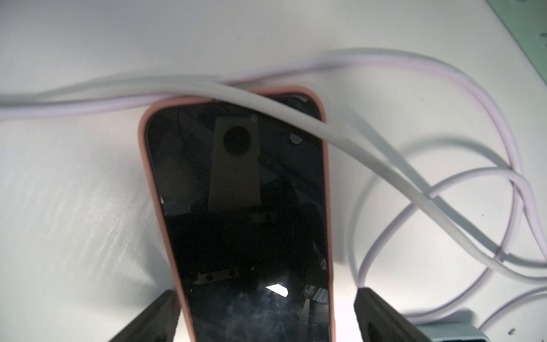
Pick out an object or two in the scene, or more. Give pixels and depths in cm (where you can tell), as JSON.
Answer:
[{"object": "blurred white strand", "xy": [296, 118]}, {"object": "white tabletop", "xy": [74, 177], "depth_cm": 7.5}]

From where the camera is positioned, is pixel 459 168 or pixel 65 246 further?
pixel 459 168

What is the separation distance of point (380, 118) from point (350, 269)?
7.7cm

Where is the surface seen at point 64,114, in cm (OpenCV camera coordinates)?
(-7.5, -2.4, 7.1)

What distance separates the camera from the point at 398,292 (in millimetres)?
119

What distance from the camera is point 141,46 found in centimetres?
7.1

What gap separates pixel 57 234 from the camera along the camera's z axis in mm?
78

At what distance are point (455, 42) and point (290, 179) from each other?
0.101 m

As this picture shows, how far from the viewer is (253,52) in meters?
0.078

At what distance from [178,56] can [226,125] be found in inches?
1.17

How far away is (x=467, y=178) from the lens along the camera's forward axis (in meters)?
0.109

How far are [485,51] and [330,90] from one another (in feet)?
0.273

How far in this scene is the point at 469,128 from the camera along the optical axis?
10.3cm

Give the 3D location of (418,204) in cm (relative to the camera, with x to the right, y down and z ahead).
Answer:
(8.3, 1.2, 10.5)

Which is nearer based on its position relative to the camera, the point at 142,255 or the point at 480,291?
the point at 142,255

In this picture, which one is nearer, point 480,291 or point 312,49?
point 312,49

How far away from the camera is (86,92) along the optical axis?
7.1 centimetres

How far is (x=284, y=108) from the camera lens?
8.1 centimetres
